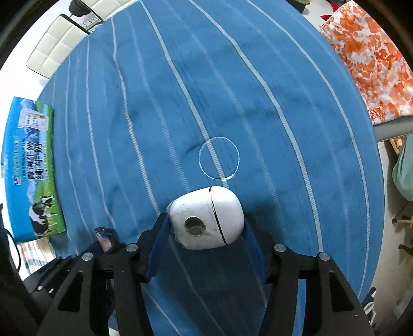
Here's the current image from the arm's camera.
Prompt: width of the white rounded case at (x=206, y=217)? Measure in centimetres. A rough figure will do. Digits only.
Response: 5

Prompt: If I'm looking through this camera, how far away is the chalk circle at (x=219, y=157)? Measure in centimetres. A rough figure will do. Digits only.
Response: 14

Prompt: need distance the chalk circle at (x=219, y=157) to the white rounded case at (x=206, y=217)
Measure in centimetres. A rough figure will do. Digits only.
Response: 6

